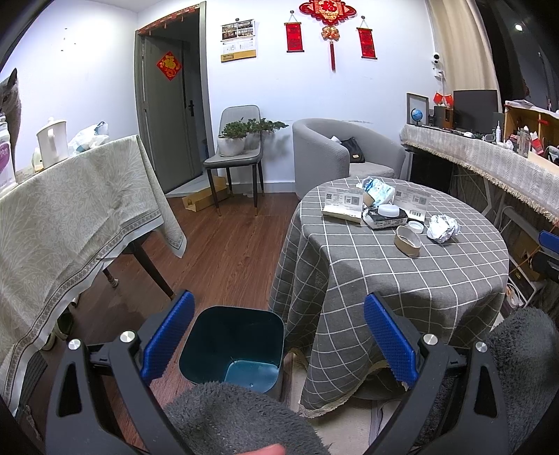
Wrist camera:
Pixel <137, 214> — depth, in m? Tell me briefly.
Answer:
It's about 0.51 m away.
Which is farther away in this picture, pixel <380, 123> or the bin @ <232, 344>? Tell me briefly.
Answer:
Looks like pixel <380, 123>.
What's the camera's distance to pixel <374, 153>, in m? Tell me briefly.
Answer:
It's 1.42 m away.
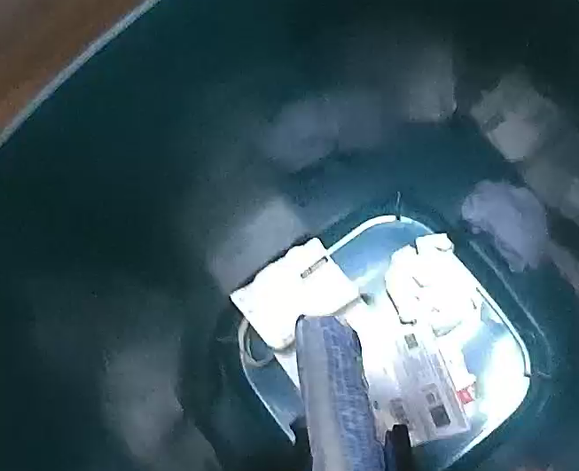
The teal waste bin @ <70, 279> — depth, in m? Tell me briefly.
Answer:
It's about 0.21 m away.
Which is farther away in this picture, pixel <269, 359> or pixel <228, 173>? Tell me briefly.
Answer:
Looks like pixel <269, 359>.
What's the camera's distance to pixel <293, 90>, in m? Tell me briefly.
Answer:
It's 0.23 m away.
